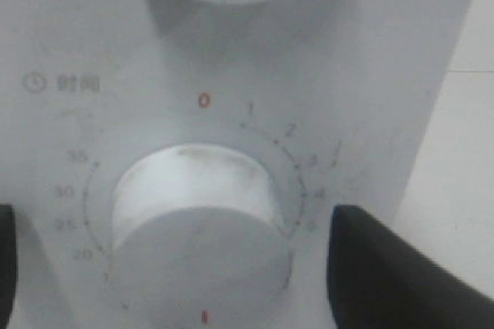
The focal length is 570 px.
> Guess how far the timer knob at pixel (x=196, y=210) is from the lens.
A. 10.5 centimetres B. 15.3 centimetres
A
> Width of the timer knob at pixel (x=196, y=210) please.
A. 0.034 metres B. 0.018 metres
A
